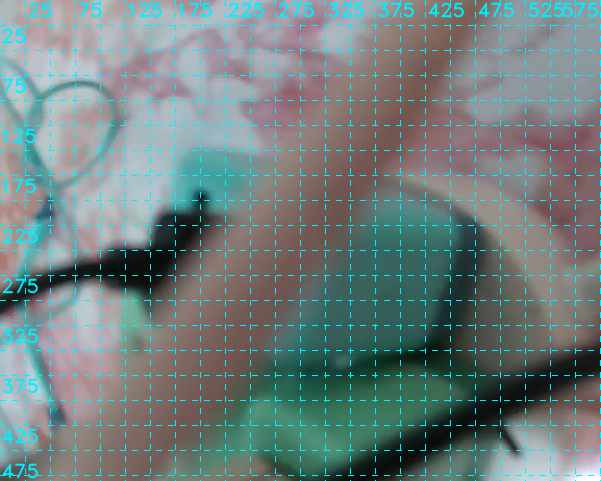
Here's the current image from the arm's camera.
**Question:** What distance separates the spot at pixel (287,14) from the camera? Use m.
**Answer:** around 0.190 m

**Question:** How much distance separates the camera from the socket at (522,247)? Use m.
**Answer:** around 0.112 m

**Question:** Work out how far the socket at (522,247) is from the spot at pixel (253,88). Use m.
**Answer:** around 0.122 m

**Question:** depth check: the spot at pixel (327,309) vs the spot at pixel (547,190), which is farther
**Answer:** the spot at pixel (547,190)

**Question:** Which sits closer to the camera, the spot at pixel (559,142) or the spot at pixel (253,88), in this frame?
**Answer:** the spot at pixel (559,142)

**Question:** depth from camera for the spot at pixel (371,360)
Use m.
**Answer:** around 0.108 m

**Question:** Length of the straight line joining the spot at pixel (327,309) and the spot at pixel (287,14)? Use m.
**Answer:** around 0.133 m

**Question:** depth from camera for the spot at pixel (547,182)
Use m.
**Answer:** around 0.130 m

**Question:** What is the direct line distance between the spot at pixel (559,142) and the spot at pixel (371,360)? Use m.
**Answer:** around 0.067 m

